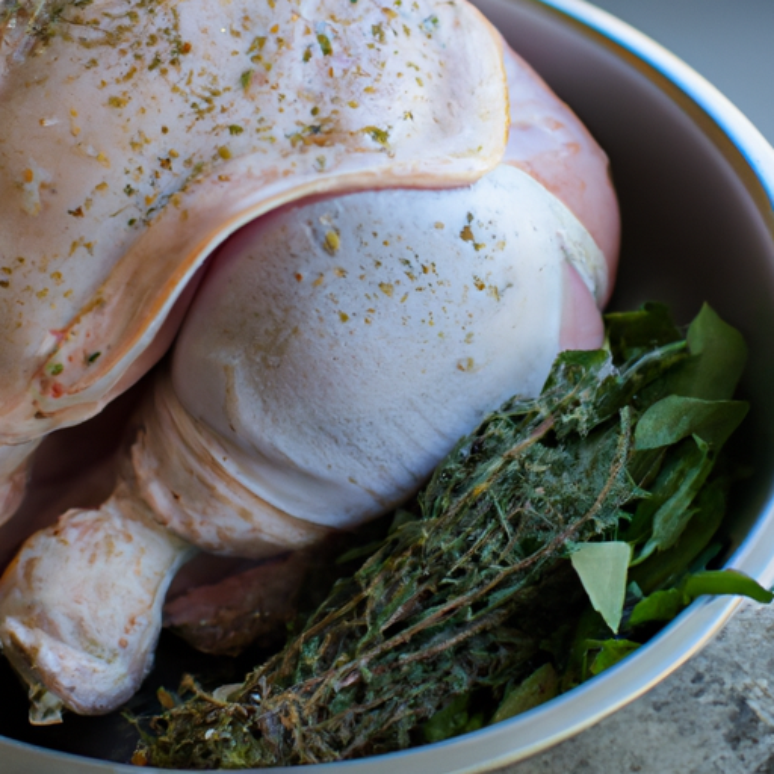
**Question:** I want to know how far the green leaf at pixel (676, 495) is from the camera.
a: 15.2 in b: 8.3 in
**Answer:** a

